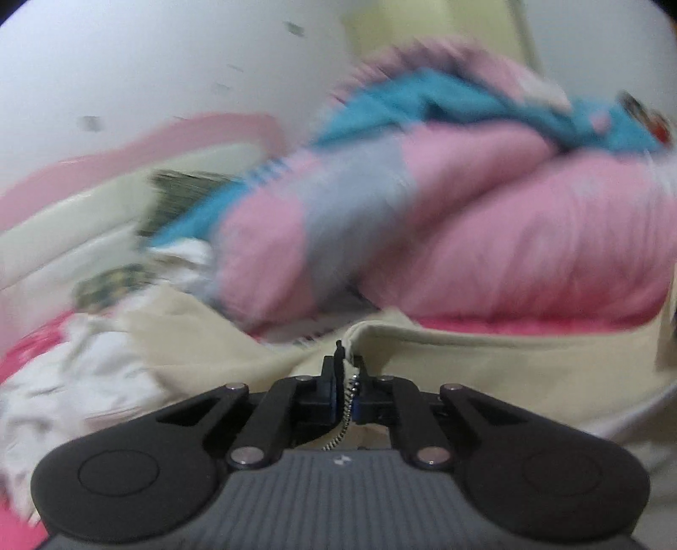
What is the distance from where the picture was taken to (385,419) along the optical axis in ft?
0.32

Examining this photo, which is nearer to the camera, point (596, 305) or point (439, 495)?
point (439, 495)

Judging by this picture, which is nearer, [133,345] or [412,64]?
[133,345]

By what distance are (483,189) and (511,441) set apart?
373 millimetres

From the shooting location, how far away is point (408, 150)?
0.36 m

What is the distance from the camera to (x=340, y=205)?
0.36 meters

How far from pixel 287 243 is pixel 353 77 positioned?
41.5cm

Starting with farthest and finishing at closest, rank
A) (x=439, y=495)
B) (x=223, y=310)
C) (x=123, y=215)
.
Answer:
(x=123, y=215) → (x=223, y=310) → (x=439, y=495)

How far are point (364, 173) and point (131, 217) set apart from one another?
98.1 cm

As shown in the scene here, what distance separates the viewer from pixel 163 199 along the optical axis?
93.9 cm

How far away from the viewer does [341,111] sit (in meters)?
0.53

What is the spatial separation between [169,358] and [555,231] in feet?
1.59

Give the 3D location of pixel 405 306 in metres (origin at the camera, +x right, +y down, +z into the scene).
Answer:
(0.083, 0.024, 0.418)

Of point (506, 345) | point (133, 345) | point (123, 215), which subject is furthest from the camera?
point (123, 215)

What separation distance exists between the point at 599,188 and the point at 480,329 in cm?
23.7

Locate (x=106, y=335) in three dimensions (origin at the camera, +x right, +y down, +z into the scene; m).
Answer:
(-0.321, 0.064, 0.338)

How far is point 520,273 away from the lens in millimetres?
321

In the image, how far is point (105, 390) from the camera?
288 millimetres

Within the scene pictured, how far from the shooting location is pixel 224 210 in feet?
1.56

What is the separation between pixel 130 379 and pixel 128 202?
908 mm

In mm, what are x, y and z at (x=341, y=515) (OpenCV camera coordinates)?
(0, 37, 42)

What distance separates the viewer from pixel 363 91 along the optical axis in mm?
522

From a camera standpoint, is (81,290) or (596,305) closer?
(596,305)
